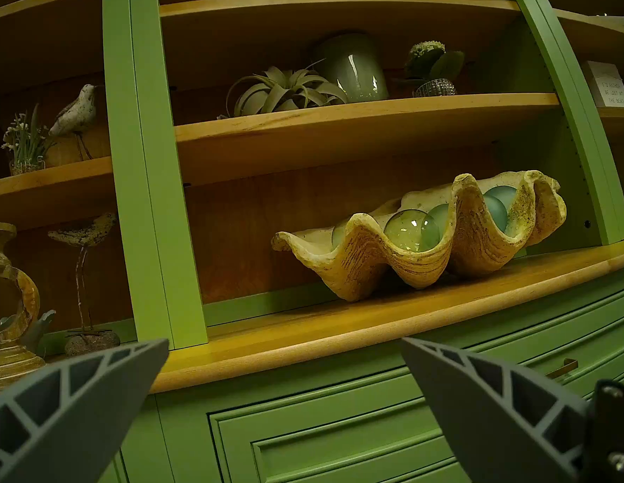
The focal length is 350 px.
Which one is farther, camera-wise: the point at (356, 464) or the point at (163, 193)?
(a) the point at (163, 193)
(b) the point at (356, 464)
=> (a) the point at (163, 193)
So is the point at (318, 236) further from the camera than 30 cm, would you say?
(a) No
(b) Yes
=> (b) Yes
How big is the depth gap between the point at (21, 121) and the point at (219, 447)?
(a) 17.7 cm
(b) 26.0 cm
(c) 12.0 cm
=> (b) 26.0 cm
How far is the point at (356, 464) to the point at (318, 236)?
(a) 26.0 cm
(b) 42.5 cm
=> (b) 42.5 cm
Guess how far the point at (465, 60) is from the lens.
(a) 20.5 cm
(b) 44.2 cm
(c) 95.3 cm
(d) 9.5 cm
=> (c) 95.3 cm
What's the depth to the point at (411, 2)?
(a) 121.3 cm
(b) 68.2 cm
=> (b) 68.2 cm
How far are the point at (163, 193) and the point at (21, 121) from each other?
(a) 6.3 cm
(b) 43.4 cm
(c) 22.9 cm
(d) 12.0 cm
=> (b) 43.4 cm
